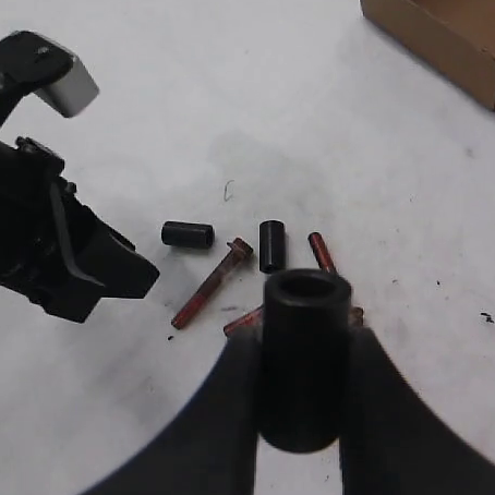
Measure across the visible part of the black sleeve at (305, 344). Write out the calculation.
Real size: about 3.7 cm
Edge pixels: (301, 453), (308, 270)
Apparent size = sqrt((308 - 301)^2 + (453 - 270)^2) = 183 px
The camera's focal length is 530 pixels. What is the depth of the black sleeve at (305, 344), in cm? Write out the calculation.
Distance from the camera = focal length * real size / apparent size = 530 * 3.7 / 183 = 10.7 cm
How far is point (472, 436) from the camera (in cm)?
30.6
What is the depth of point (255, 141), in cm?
42.4
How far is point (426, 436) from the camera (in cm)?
7.7
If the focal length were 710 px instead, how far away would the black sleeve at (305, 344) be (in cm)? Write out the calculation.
Distance from the camera = focal length * real size / apparent size = 710 * 3.7 / 183 = 14.4 cm
